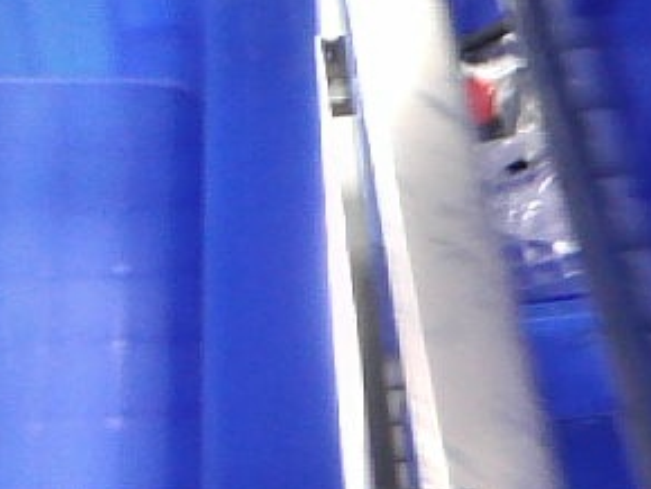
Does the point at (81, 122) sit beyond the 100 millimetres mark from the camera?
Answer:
yep
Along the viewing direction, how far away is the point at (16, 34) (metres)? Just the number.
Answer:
0.313
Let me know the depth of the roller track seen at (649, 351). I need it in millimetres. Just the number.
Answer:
360
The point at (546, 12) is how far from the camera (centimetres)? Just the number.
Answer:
44.9
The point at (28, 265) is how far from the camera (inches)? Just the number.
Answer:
11.9
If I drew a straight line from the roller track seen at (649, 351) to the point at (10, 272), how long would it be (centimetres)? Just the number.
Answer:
20.3
